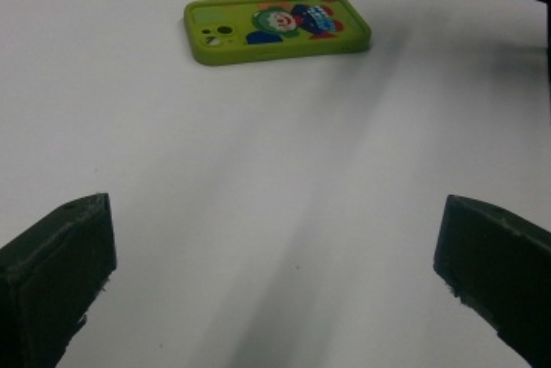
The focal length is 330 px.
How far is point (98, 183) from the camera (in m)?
0.19
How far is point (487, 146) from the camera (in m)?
0.23
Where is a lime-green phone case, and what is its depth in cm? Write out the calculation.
Pixel: (244, 31)
Edges: (189, 34), (367, 26)
Apparent span = √((367 − 189)² + (34 − 26)²) = 178 px
Actual span ≈ 15.2 cm
Distance = focal length × actual span / apparent span = 330 × 15.2 / 178 = 28.2 cm
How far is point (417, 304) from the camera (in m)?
0.17
